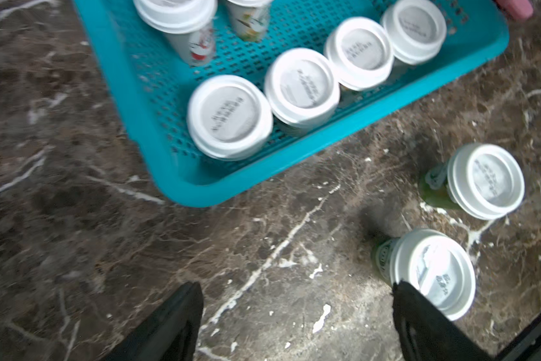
**From the camera's point of view, which way should the gripper move to reach the yogurt cup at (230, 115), right or left?**
left

**If I poke the turquoise basket at (152, 81) on its left side, will it slide toward the centre of the photo?**
yes

**To slide the turquoise basket at (152, 81) away from the centre of the photo, which side of it should I push, right or left?**
right

